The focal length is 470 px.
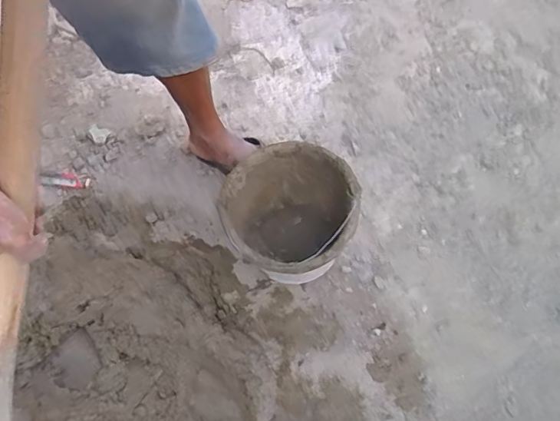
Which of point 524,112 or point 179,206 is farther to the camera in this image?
point 524,112

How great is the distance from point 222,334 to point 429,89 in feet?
2.394

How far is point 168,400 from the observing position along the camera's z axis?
0.725 metres

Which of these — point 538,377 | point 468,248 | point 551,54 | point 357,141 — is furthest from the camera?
point 551,54

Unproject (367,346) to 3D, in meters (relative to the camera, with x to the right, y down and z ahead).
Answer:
(0.145, 0.225, 0.788)

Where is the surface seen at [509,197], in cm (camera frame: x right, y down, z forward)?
(45.4, -2.7, 93.5)

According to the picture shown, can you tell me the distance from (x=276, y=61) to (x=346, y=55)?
0.568 feet

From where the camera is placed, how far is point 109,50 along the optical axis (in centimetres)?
70.3

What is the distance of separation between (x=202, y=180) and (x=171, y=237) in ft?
0.481

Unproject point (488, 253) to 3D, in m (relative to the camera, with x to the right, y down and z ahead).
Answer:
(0.382, 0.078, 0.867)

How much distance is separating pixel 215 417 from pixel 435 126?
741 mm

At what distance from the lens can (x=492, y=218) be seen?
90.6cm

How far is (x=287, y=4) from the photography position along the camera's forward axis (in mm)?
1246

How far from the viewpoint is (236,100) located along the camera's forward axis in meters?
1.095

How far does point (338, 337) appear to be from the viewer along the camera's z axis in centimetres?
80.0

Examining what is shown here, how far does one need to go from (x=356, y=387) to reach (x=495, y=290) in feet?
0.991

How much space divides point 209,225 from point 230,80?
0.404 metres

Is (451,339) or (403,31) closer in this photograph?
(451,339)

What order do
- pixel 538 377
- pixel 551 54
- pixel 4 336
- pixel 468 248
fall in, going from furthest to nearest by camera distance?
pixel 551 54, pixel 468 248, pixel 538 377, pixel 4 336

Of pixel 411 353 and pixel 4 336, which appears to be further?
pixel 411 353

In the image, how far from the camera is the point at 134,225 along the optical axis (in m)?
0.922

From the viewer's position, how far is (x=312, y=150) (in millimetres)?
823

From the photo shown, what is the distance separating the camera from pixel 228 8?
123.2cm
